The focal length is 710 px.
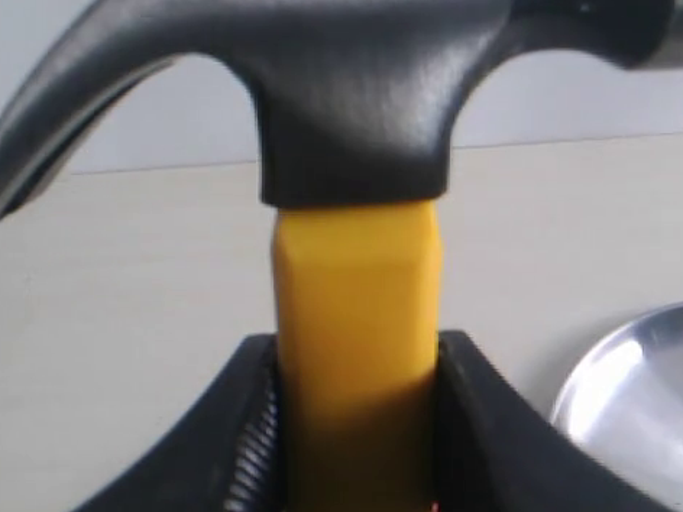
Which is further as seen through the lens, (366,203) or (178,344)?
(178,344)

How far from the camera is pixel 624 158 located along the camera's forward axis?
565 mm

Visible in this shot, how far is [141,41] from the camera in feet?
0.27

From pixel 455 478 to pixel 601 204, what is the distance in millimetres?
479

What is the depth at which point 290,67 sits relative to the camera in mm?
83

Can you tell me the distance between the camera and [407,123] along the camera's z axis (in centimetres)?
8.6

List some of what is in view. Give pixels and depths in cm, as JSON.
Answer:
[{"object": "hammer", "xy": [363, 39], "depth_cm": 8.1}]

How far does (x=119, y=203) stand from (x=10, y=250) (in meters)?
0.09

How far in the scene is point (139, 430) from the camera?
458 mm

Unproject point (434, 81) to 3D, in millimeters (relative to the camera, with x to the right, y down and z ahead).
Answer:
(11, -21, 84)

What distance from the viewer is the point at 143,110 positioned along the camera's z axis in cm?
56.3

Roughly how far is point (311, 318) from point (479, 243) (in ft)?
1.46

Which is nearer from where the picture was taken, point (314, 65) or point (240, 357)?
point (314, 65)

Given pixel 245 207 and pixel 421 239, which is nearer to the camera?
pixel 421 239

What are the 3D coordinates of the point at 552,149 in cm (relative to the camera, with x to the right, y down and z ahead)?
(17.3, -8.7, 58.0)

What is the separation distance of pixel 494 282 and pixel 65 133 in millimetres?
433

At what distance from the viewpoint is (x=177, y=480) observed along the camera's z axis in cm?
7.7

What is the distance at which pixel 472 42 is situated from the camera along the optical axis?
82 millimetres
